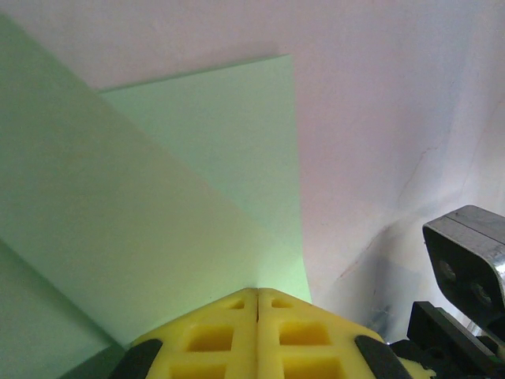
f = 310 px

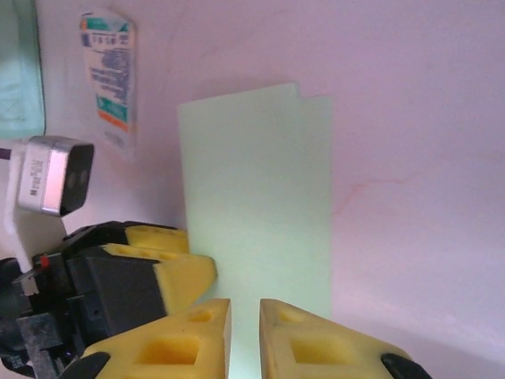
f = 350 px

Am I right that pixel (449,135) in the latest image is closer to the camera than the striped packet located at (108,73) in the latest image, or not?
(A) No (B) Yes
B
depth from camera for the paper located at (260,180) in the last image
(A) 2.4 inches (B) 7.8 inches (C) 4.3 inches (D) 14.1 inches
B
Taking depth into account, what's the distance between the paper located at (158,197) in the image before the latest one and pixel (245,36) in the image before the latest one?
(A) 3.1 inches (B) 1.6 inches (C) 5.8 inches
B
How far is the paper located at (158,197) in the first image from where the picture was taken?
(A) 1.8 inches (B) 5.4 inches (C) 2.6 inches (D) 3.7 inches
C
